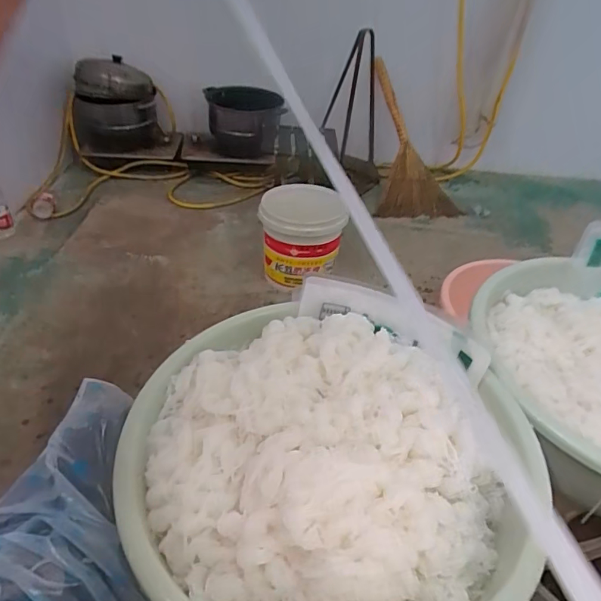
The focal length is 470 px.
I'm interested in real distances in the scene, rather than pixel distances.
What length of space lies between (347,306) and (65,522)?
0.443 m

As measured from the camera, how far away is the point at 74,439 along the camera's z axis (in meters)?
0.527

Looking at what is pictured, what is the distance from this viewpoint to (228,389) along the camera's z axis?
581 millimetres

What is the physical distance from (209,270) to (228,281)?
0.091m

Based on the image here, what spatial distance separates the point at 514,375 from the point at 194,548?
50.0 centimetres

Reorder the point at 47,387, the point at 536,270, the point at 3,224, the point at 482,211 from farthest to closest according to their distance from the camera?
the point at 482,211 > the point at 3,224 > the point at 47,387 > the point at 536,270

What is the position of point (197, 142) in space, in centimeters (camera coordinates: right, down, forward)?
(-50.7, -77.3, 229.6)

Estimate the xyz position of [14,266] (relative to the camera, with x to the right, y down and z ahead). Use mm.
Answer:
(-934, -112, 1527)

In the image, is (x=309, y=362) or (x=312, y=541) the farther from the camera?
(x=309, y=362)

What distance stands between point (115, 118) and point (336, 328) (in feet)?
5.918

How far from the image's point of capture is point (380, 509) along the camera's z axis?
17.87 inches

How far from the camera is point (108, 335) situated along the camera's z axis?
49.37 inches

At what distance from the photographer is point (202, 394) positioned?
23.20 inches

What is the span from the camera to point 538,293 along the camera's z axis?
0.843 m

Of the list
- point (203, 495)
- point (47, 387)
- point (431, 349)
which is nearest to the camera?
point (203, 495)

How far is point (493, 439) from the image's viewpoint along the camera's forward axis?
54.4 cm

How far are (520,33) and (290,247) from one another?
126.4 centimetres

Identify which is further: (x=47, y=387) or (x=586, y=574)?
(x=47, y=387)

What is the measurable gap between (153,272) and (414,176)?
3.693ft

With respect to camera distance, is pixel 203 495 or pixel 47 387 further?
pixel 47 387

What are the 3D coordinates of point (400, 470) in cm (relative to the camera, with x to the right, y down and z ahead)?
(10.4, 17.6, 48.5)

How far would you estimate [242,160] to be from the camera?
78.85 inches

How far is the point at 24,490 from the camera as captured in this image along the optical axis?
48.6cm
